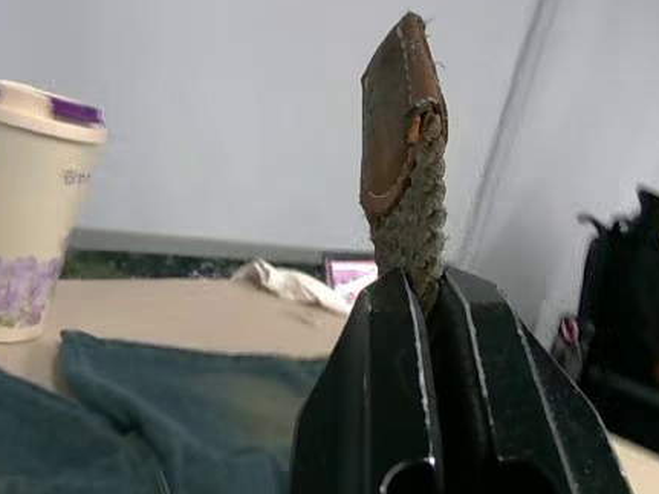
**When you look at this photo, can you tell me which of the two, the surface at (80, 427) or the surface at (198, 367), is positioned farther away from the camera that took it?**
the surface at (198, 367)

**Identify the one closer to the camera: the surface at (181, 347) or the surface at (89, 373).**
the surface at (89, 373)

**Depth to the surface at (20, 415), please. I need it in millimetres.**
344 mm

